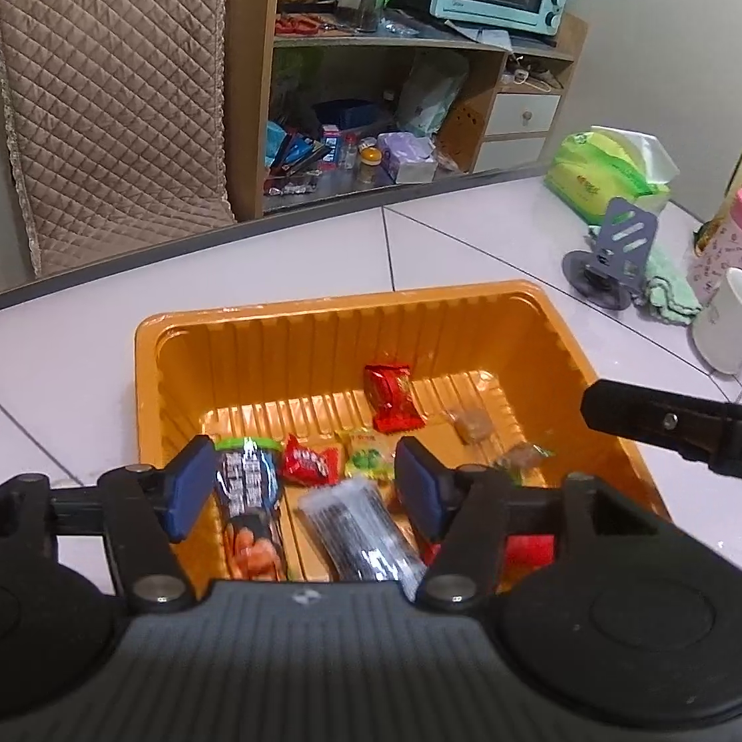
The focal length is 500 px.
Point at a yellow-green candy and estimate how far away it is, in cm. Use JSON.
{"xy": [371, 459], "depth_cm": 28.4}
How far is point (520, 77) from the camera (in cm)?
108.0
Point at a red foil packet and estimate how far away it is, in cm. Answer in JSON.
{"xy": [390, 397], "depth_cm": 31.6}
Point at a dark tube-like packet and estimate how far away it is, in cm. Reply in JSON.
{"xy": [249, 503], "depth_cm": 25.5}
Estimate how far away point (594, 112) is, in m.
1.080
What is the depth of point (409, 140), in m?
1.101
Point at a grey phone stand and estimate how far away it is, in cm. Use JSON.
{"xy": [615, 254], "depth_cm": 40.4}
